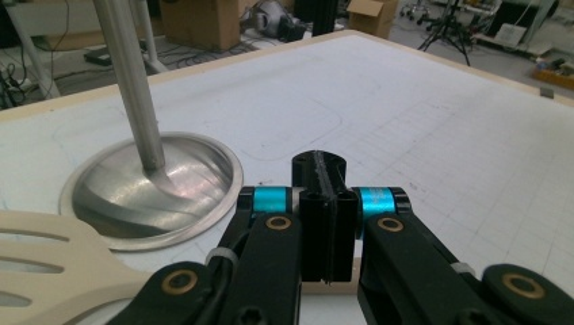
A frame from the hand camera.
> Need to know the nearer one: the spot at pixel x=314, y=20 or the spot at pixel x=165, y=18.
the spot at pixel x=314, y=20
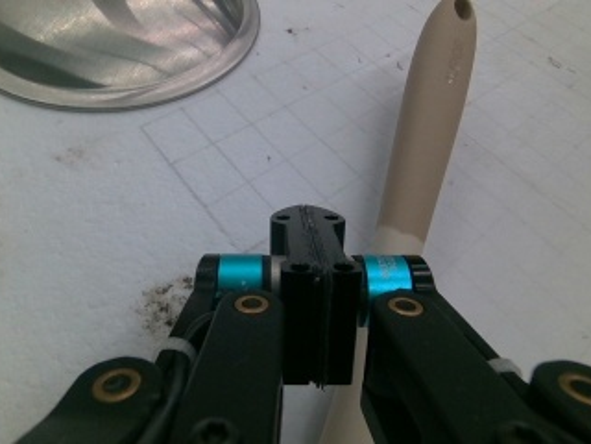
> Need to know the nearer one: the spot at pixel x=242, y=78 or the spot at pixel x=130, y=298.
the spot at pixel x=130, y=298
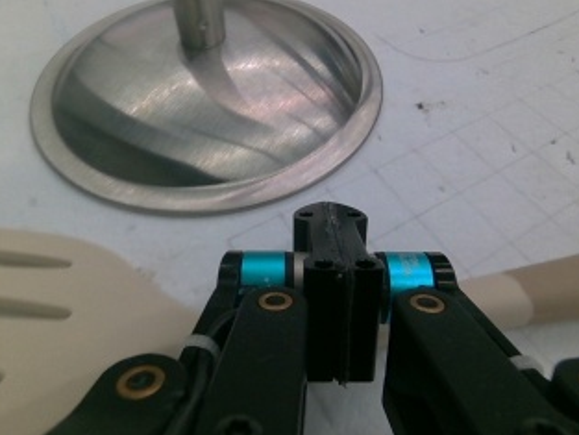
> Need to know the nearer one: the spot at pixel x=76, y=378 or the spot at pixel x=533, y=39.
the spot at pixel x=76, y=378
